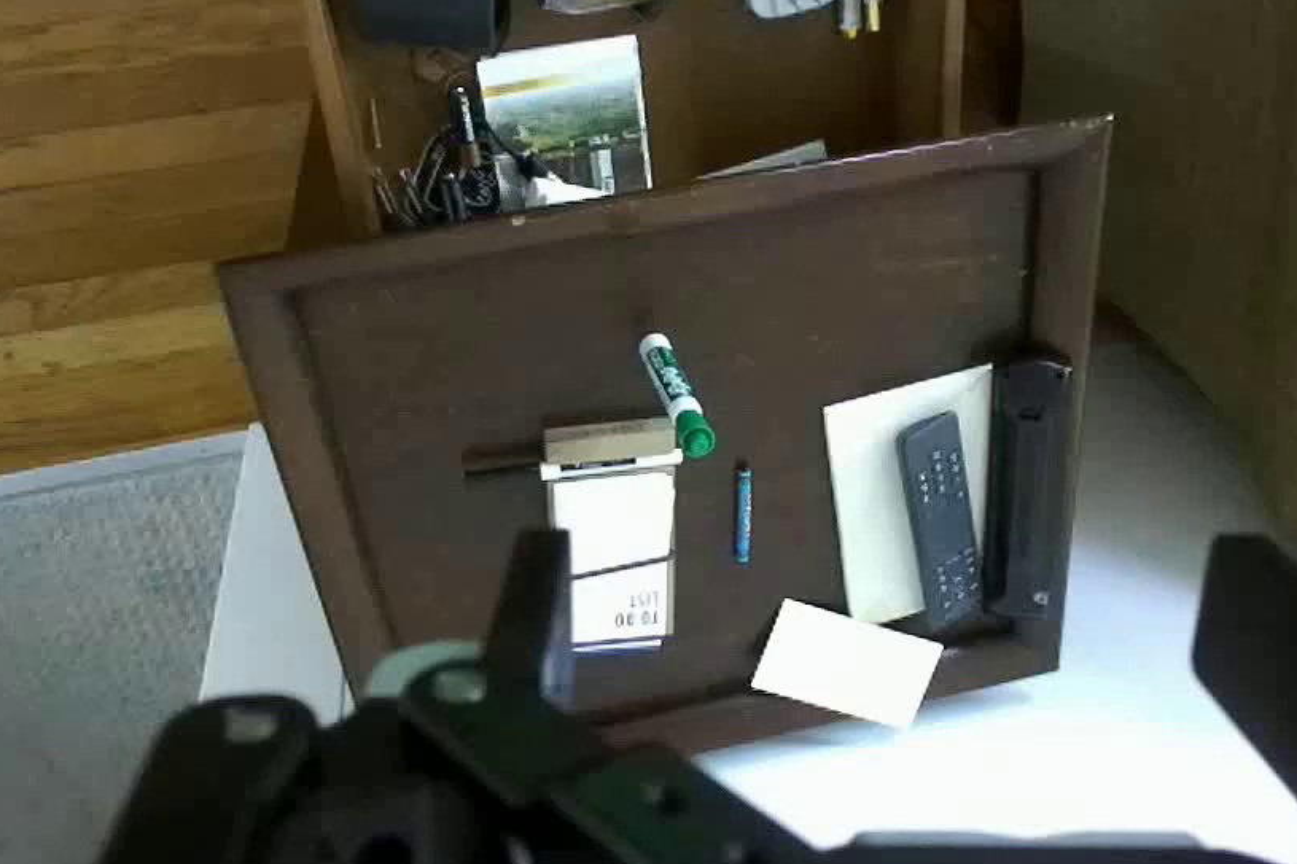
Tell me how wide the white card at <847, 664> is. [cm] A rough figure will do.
7 cm
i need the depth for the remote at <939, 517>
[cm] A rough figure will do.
78 cm
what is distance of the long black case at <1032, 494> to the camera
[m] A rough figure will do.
0.77 m
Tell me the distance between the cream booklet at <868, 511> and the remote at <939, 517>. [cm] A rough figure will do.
5 cm
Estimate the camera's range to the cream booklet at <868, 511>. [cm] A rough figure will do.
80 cm
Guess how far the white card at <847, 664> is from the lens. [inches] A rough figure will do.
34 in
